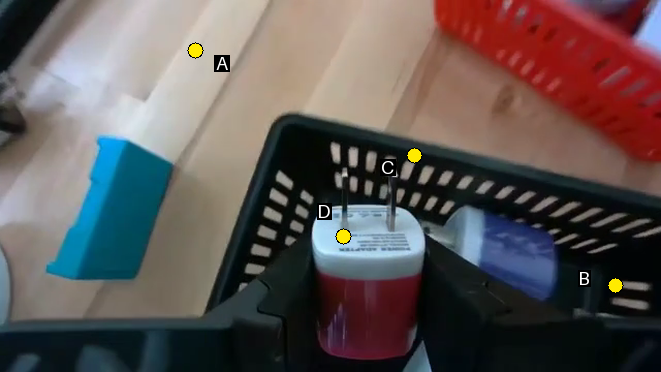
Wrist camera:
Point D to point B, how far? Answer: approximately 12.4 centimetres
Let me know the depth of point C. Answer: approximately 11.1 centimetres
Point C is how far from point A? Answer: approximately 15.3 centimetres
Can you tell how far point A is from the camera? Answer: approximately 19.5 centimetres
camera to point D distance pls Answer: approximately 8.7 centimetres
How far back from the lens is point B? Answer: approximately 13.4 centimetres
